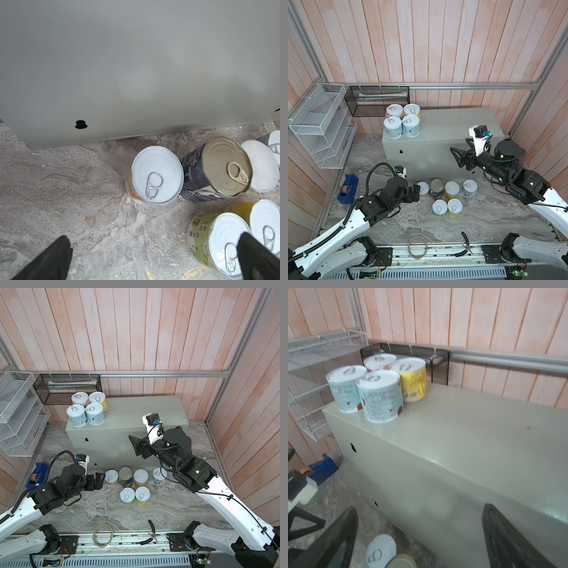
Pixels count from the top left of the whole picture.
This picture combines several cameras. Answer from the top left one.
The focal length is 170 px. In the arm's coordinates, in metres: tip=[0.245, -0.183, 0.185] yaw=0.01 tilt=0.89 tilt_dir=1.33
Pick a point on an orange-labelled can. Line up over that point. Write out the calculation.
Orange-labelled can: pixel (156, 174)
Where the gripper would land: (117, 230)
Error right in the image: about 0.042 m
Error up in the image: about 0.066 m
Image right, in the arm's axes = (cos(yaw), sin(yaw)) = (cos(0.01), sin(0.01)) = (1.000, 0.010)
Image up, in the arm's axes = (-sin(yaw), cos(yaw)) = (-0.010, 1.000)
Move = error right * image right + error up * image up = 0.042 * (1.000, 0.010) + 0.066 * (-0.010, 1.000) = (0.041, 0.066) m
Goal = tip + move = (0.245, -0.183) + (0.041, 0.066) = (0.286, -0.117) m
Distance to move = sqrt(0.041^2 + 0.066^2) = 0.078 m
Lined up already (within 0.02 m)? 0.078 >= 0.02, so no
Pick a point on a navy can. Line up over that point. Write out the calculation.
Navy can: pixel (218, 165)
Where the gripper would land: (117, 230)
Error right in the image: about 0.108 m
Error up in the image: about 0.069 m
Image right, in the arm's axes = (cos(yaw), sin(yaw)) = (cos(0.01), sin(0.01)) = (1.000, 0.010)
Image up, in the arm's axes = (-sin(yaw), cos(yaw)) = (-0.010, 1.000)
Move = error right * image right + error up * image up = 0.108 * (1.000, 0.010) + 0.069 * (-0.010, 1.000) = (0.107, 0.070) m
Goal = tip + move = (0.245, -0.183) + (0.107, 0.070) = (0.352, -0.113) m
Distance to move = sqrt(0.107^2 + 0.070^2) = 0.128 m
Lined up already (within 0.02 m)? 0.128 >= 0.02, so no
